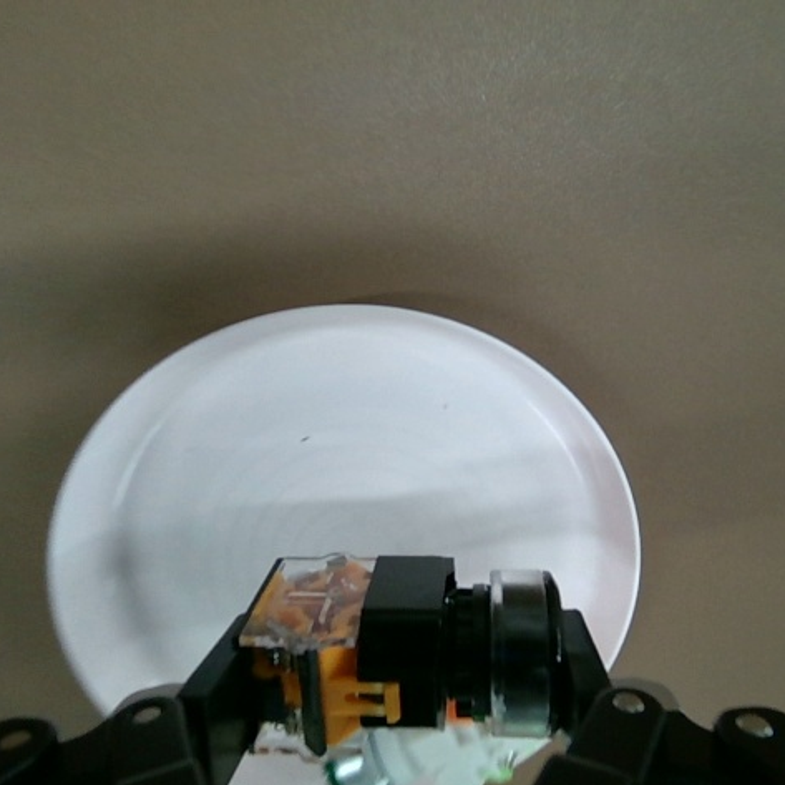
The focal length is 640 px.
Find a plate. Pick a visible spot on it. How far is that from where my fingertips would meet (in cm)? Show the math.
Where the fingertips would meet: pixel (407, 634), depth ≈ 16.4 cm
Plate: pixel (359, 430), depth ≈ 20.4 cm
Forward = object depth - fingertip depth = 20.4 - 16.4 = 4.0 cm
Right of the fingertips ≈ -1.8 cm
Down from the fingertips ≈ -5.0 cm
Total distance = sqrt(forward^2 + right^2 + down^2) = sqrt(4.0^2 + (-1.8)^2 + (-5.0)^2) = 6.7 cm
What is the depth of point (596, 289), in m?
0.20
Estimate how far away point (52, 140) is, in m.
0.17
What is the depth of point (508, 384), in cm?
19.9
